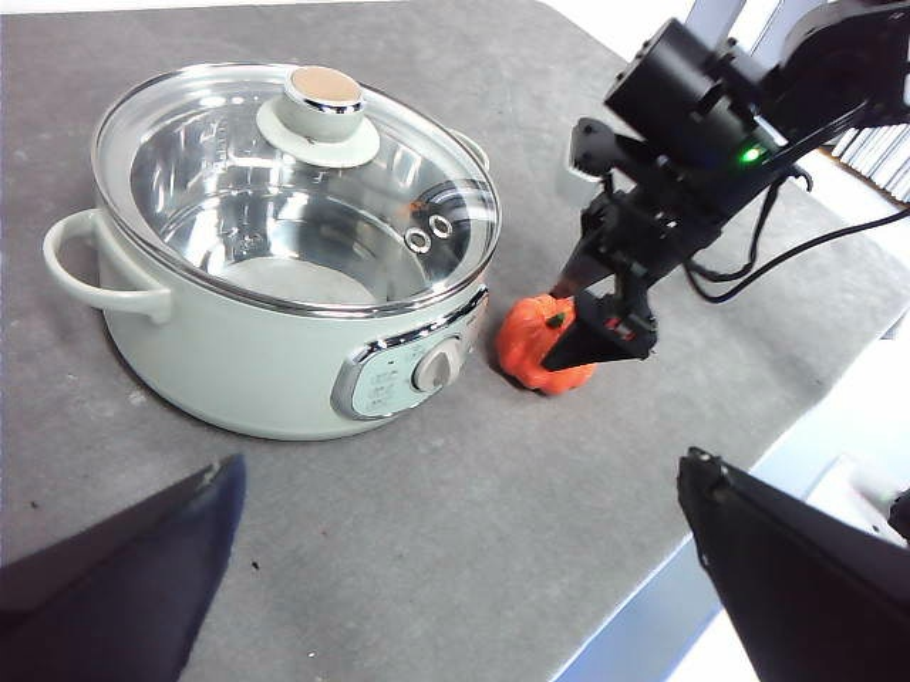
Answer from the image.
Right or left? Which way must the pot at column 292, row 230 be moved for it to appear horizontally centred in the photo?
Right.
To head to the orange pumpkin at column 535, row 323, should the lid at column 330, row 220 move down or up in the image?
Down.
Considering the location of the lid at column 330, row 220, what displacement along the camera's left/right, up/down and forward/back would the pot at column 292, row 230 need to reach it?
1.3 inches right; 0.2 inches up; 0.5 inches back.
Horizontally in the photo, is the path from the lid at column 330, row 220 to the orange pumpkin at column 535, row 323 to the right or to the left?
Right.
